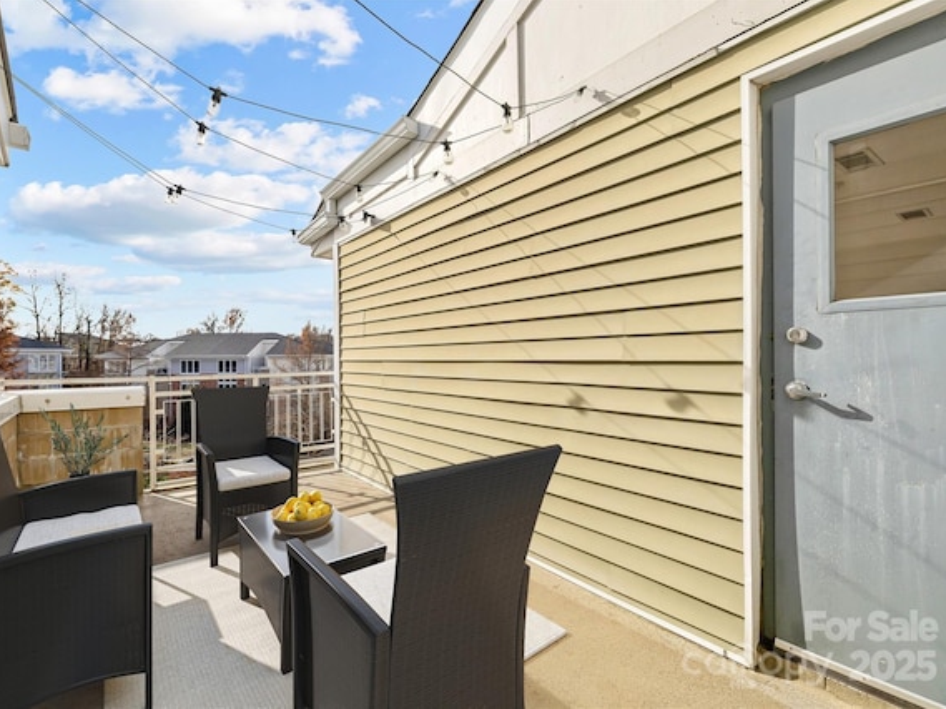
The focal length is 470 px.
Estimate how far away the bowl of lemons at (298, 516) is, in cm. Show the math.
Endpoints: (270, 513), (333, 513)
Actual size: about 31.4 cm
Size in the image = 333 - 270 = 63 px
Depth = focal length * actual size / size in the image = 470 * 31.4 / 63 = 234.3 cm
